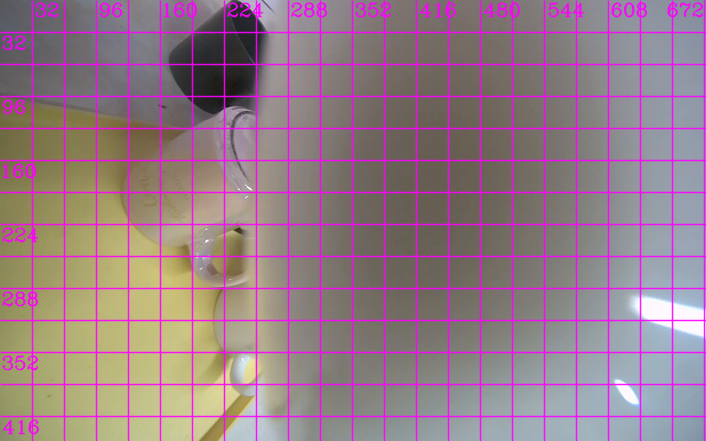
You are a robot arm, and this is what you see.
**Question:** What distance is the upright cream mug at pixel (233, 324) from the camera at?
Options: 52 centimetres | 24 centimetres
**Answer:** 24 centimetres

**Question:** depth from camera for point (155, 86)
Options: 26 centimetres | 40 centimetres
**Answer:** 26 centimetres

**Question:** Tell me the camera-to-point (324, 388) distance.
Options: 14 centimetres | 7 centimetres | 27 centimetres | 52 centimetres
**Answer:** 7 centimetres

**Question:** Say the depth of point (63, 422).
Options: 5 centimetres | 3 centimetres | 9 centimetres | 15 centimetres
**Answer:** 15 centimetres

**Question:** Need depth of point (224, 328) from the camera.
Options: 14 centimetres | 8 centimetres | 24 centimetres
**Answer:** 24 centimetres

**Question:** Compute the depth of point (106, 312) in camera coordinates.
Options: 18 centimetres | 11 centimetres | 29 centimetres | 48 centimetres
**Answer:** 18 centimetres

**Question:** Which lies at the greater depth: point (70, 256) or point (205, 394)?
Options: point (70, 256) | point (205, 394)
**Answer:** point (205, 394)

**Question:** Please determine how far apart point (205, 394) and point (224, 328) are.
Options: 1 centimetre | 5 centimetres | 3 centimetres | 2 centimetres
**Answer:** 5 centimetres

